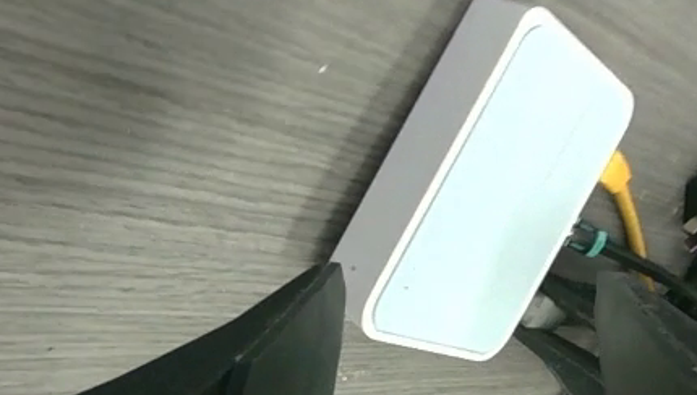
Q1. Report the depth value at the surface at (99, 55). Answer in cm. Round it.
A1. about 16 centimetres

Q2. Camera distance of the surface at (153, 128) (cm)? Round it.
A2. about 17 centimetres

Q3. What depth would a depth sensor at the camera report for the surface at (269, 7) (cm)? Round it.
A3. about 17 centimetres

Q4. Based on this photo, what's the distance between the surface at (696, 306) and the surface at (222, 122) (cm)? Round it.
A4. about 22 centimetres

